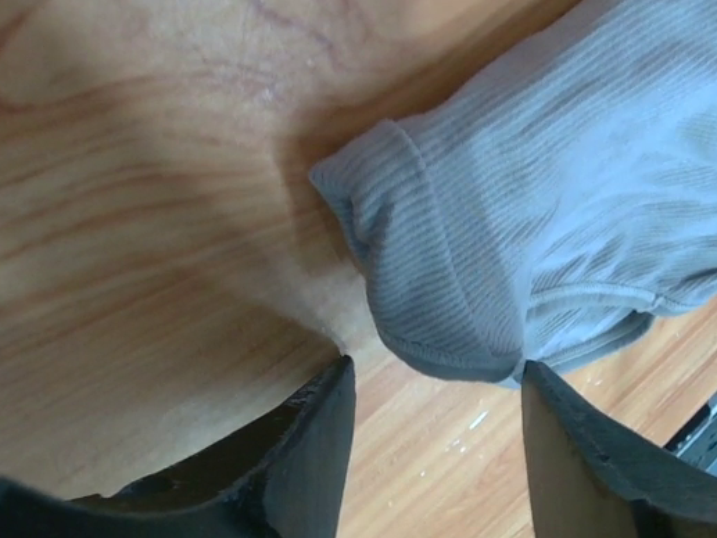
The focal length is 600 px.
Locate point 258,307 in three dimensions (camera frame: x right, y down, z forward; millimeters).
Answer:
(-20, 8, 128)

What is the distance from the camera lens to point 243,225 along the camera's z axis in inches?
4.58

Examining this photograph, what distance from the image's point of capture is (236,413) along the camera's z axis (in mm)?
140

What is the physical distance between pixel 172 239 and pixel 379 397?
0.080 metres

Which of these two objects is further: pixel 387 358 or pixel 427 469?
pixel 427 469

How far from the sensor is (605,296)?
0.184 metres

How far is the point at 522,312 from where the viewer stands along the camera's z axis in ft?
0.429

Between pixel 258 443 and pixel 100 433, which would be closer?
pixel 258 443

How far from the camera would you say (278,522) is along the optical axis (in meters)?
0.078

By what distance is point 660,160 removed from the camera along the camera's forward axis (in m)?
0.156

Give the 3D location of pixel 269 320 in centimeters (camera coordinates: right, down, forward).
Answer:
(-1.8, 1.1, 13.2)

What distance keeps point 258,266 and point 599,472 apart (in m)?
0.075

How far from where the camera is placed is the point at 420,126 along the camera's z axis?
0.116 m

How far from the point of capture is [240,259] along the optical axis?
0.120 metres

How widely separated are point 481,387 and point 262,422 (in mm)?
111

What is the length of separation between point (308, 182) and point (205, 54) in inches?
1.20

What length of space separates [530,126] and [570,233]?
4.6cm

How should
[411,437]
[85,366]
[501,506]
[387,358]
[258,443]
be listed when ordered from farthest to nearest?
[501,506]
[411,437]
[387,358]
[85,366]
[258,443]

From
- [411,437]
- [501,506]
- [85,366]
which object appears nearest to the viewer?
[85,366]

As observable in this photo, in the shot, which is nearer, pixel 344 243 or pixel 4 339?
pixel 4 339

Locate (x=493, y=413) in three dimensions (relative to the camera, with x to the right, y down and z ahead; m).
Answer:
(0.049, 0.053, 0.211)

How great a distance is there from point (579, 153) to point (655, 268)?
0.083 meters

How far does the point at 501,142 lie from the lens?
11.9 centimetres
